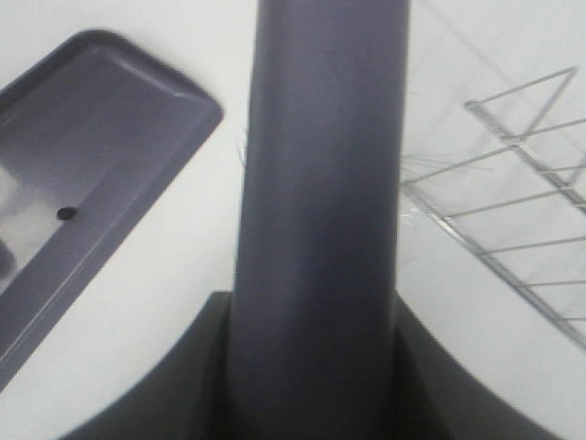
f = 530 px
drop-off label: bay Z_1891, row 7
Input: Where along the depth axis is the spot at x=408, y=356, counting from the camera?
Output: Approximately 9.0 centimeters.
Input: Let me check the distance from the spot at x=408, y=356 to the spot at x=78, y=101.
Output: Approximately 27.5 centimeters.
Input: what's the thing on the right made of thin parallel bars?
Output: it's a wire rack.
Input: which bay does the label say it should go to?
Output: it should go to bay Z_1891.
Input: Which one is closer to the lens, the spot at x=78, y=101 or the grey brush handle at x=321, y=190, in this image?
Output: The grey brush handle at x=321, y=190.
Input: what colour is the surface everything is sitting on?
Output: the surface is white.
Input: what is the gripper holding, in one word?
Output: handle
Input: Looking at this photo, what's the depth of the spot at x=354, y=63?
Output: Approximately 9.2 centimeters.
